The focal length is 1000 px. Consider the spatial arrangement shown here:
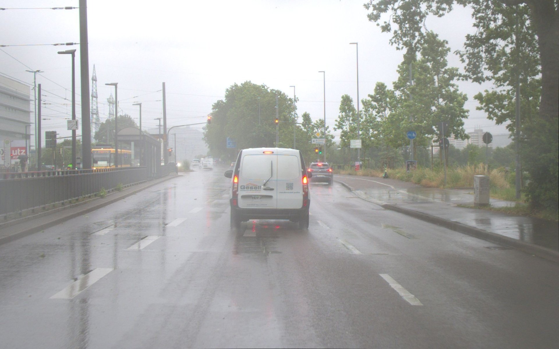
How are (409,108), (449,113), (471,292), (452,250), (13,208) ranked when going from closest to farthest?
(471,292) < (452,250) < (13,208) < (449,113) < (409,108)

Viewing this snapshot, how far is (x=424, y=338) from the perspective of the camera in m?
8.80

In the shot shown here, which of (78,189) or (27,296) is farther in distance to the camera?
(78,189)

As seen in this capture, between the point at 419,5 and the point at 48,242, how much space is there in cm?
1477

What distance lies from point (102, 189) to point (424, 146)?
33495 millimetres

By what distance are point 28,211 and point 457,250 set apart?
9173 millimetres

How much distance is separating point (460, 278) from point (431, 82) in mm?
44977

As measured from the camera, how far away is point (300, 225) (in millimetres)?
20927

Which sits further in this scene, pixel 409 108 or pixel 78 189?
pixel 409 108

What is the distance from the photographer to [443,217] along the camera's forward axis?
82.2 ft

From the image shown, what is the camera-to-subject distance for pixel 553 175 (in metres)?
24.0

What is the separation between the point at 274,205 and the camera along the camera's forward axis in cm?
2083

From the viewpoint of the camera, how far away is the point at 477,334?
8.88 metres

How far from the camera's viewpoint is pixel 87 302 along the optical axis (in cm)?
1050

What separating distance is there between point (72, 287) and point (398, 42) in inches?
853

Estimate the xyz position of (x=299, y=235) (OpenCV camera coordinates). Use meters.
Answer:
(0.46, 1.32, 20.62)

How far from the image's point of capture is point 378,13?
31040mm

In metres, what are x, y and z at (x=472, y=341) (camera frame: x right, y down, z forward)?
(1.67, 1.45, 8.56)

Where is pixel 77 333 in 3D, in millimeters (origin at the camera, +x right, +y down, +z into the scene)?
(-1709, 1380, 8524)

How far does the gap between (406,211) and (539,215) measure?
18.4ft

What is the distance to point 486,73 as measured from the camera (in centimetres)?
2990

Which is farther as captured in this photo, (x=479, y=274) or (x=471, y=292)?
(x=479, y=274)

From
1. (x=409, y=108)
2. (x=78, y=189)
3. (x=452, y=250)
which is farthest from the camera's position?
(x=409, y=108)
